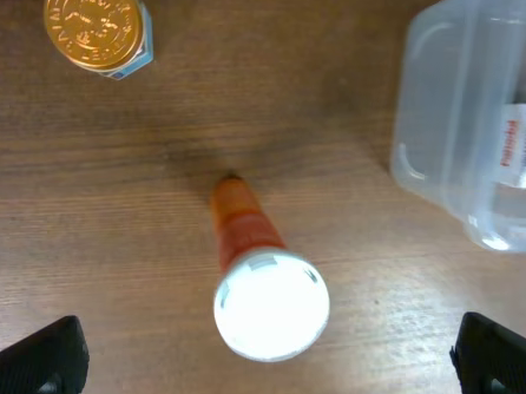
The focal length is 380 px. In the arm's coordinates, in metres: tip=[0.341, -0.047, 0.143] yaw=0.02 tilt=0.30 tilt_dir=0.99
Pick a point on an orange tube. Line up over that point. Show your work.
Orange tube: at (245, 230)
Spot straight below the gripper: (261, 306)
Gap right in the picture ≈ -0.001 m
Gap up in the picture ≈ 0.012 m
Picture right, in the arm's axes = (cos(yaw), sin(yaw)) = (cos(0.02), sin(0.02)) = (1.000, 0.020)
Picture up, in the arm's axes = (-sin(yaw), cos(yaw)) = (-0.020, 1.000)
Move = gap right * picture right + gap up * picture up = -0.001 * (1.000, 0.020) + 0.012 * (-0.020, 1.000) = (-0.001, 0.012) m
New position = tip + move = (0.341, -0.047) + (-0.001, 0.012) = (0.340, -0.035) m
Distance to move = sqrt((-0.001)^2 + 0.012^2) = 0.012 m
Lined up already (within 0.02 m)? 0.012 < 0.02, so yes
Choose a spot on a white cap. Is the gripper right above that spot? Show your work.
White cap: at (271, 294)
Spot straight below the gripper: (261, 306)
Gap right in the picture ≈ 0.003 m
Gap up in the picture ≈ 0.003 m
Picture right, in the arm's axes = (cos(yaw), sin(yaw)) = (cos(0.02), sin(0.02)) = (1.000, 0.020)
Picture up, in the arm's axes = (-sin(yaw), cos(yaw)) = (-0.020, 1.000)
Move = gap right * picture right + gap up * picture up = 0.003 * (1.000, 0.020) + 0.003 * (-0.020, 1.000) = (0.003, 0.003) m
New position = tip + move = (0.341, -0.047) + (0.003, 0.003) = (0.344, -0.044) m
Distance to move = sqrt(0.003^2 + 0.003^2) = 0.004 m
Lined up (within 0.02 m)? 0.004 < 0.02, so yes
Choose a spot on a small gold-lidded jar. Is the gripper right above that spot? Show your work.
Small gold-lidded jar: at (99, 27)
Spot straight below the gripper: (261, 306)
Gap right in the picture ≈ -0.058 m
Gap up in the picture ≈ 0.090 m
Picture right, in the arm's axes = (cos(yaw), sin(yaw)) = (cos(0.02), sin(0.02)) = (1.000, 0.020)
Picture up, in the arm's axes = (-sin(yaw), cos(yaw)) = (-0.020, 1.000)
Move = gap right * picture right + gap up * picture up = -0.058 * (1.000, 0.020) + 0.090 * (-0.020, 1.000) = (-0.060, 0.089) m
New position = tip + move = (0.341, -0.047) + (-0.060, 0.089) = (0.281, 0.042) m
Distance to move = sqrt((-0.060)^2 + 0.089^2) = 0.107 m
Lined up (within 0.02 m)? 0.107 >= 0.02, so no
